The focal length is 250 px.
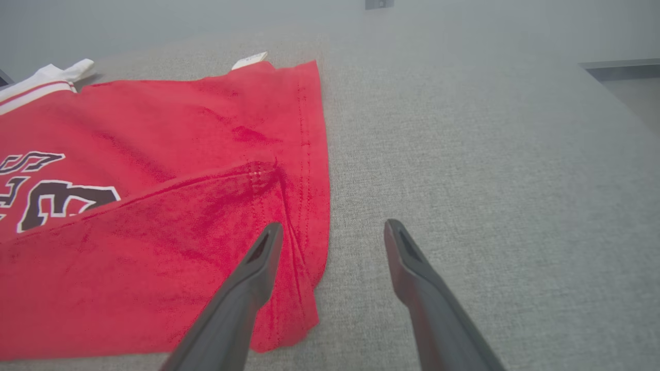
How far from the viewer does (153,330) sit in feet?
0.394

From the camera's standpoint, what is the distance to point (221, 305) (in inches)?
2.67

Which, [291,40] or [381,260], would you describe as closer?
[381,260]

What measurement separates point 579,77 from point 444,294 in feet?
0.819

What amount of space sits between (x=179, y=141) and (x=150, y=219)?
6.9 cm

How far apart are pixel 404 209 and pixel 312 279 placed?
0.063 m

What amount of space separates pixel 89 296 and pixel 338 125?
0.177 metres

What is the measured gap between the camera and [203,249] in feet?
0.437

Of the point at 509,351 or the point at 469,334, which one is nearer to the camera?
the point at 469,334

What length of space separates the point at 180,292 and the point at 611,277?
20.6 centimetres

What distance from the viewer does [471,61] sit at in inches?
8.56

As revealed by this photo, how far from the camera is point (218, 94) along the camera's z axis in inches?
8.17

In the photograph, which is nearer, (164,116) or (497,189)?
(497,189)

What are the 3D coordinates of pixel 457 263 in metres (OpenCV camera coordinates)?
(0.063, 0.027, 0.125)

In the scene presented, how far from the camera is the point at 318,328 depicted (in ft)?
0.383

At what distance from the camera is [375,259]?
130 millimetres

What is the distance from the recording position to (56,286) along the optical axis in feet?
0.441

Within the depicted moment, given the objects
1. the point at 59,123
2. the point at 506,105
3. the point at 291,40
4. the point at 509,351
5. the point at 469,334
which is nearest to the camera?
the point at 469,334

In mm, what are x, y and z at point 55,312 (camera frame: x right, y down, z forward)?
(-144, 55, 128)

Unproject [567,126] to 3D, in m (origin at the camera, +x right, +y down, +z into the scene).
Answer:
(0.160, -0.055, 0.165)

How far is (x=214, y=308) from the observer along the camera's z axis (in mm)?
67

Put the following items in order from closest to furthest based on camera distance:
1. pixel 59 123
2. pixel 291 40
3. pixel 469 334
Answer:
pixel 469 334 → pixel 59 123 → pixel 291 40

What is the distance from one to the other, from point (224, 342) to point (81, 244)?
0.144 meters
